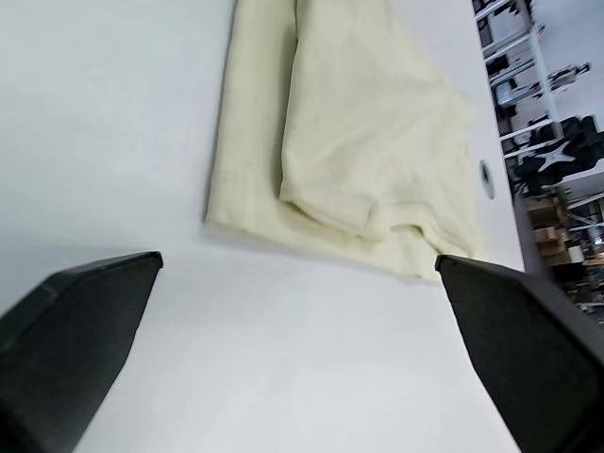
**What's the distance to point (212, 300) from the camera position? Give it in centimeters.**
about 11.1 centimeters

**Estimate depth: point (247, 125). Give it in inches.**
about 5.1 inches

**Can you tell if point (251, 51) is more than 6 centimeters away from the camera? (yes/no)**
yes

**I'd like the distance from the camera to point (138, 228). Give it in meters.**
about 0.098 meters

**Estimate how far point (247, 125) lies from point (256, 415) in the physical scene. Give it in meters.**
about 0.124 meters

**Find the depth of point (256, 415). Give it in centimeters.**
about 11.7 centimeters

